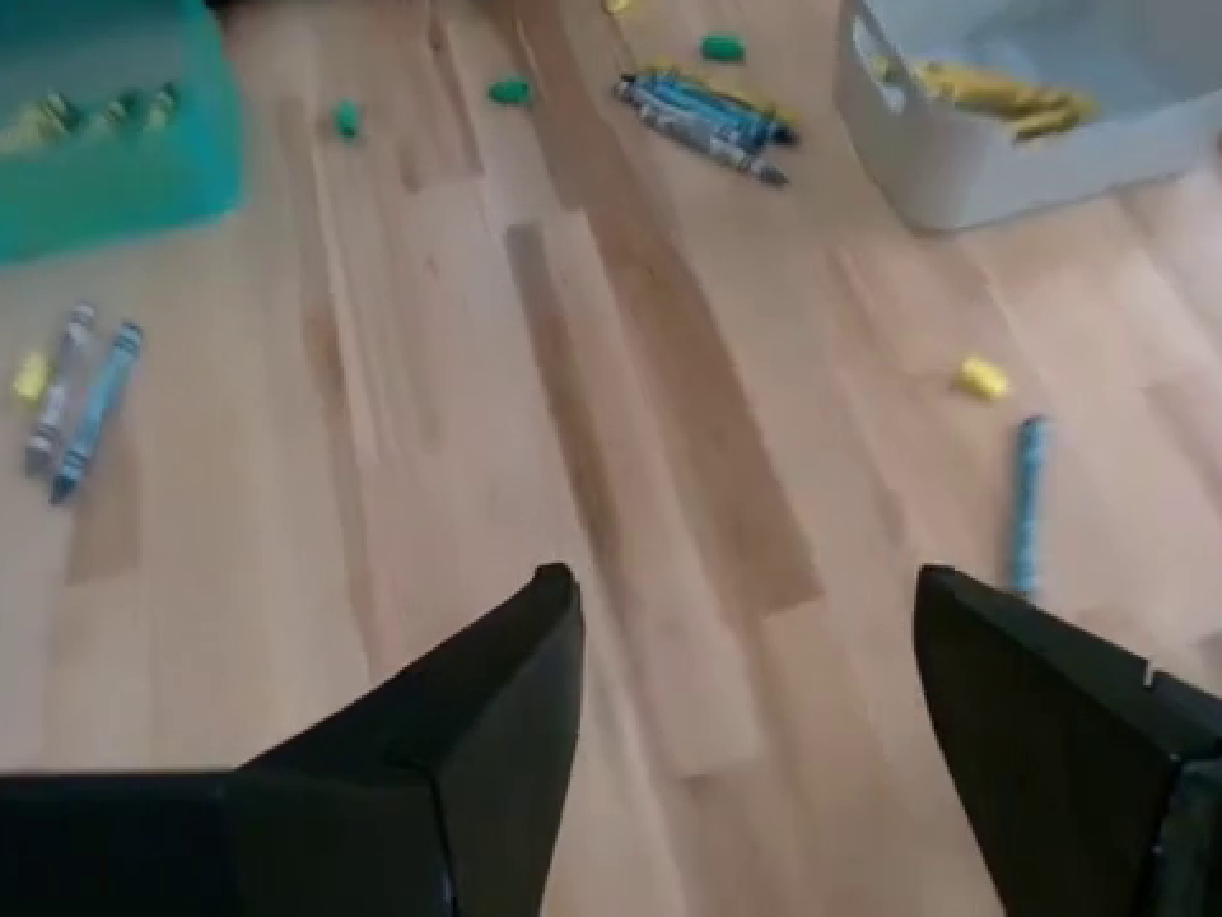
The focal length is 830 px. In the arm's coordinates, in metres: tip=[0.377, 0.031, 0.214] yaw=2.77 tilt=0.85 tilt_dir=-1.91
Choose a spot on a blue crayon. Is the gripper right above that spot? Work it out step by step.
Blue crayon: pixel (1027, 497)
Going straight down, the gripper lands at: (736, 788)
Offset right in the picture ≈ 0.128 m
Offset up in the picture ≈ 0.117 m
Picture right, in the arm's axes = (cos(yaw), sin(yaw)) = (cos(2.77), sin(2.77)) = (-0.932, 0.363)
Picture up, in the arm's axes = (-sin(yaw), cos(yaw)) = (-0.363, -0.932)
Move = offset right × picture right + offset up × picture up = 0.128 × (-0.932, 0.363) + 0.117 × (-0.363, -0.932) = (-0.162, -0.063) m
Goal = tip + move = (0.377, 0.031) + (-0.162, -0.063) = (0.215, -0.032) m
Length of the move = √((-0.162)² + (-0.063)²) = 0.174 m
Lined up (within 0.02 m)? 0.174 ≥ 0.02, so no
